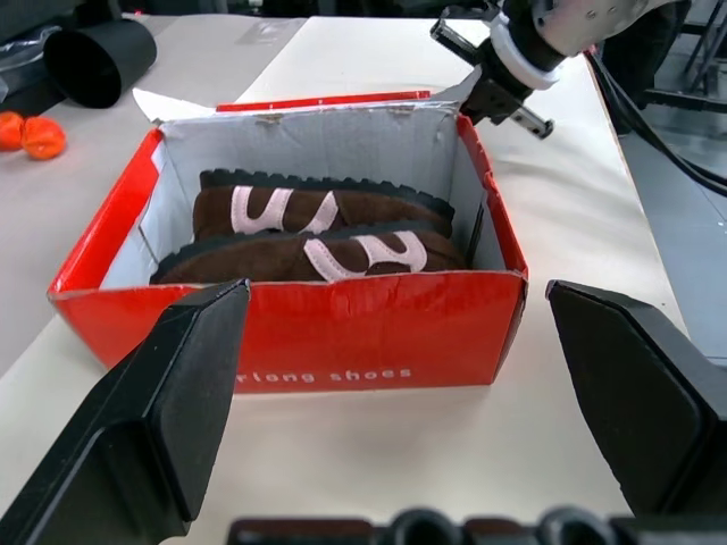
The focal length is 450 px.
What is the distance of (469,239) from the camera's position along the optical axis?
0.780 ft

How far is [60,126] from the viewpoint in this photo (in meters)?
0.428

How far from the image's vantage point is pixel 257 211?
0.784 feet

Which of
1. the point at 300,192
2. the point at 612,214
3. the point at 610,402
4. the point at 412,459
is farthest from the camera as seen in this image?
the point at 612,214

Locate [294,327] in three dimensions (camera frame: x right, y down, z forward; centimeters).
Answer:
(-2.7, 2.1, 17.8)

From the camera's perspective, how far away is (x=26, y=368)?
0.754ft

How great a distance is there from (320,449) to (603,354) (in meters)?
0.147

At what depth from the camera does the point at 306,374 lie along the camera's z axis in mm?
203

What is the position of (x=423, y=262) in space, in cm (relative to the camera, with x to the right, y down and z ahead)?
(2.7, -0.5, 20.4)

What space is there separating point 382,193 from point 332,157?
0.051m

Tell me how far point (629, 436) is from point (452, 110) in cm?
22.1

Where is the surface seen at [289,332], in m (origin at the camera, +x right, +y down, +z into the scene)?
(-0.030, 0.023, 0.181)

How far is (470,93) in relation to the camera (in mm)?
314

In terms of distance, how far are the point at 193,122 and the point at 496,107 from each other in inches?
8.15

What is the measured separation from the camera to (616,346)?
77 millimetres

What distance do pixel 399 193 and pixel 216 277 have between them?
0.349 feet

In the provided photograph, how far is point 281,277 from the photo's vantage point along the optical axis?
7.75 inches

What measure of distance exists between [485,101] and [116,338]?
27.6 cm

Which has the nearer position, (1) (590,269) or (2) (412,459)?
(2) (412,459)

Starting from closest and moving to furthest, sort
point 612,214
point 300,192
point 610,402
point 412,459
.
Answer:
point 610,402, point 412,459, point 300,192, point 612,214

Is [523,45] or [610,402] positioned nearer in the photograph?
[610,402]

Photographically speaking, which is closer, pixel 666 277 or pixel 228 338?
pixel 228 338

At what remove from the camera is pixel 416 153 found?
0.274 metres
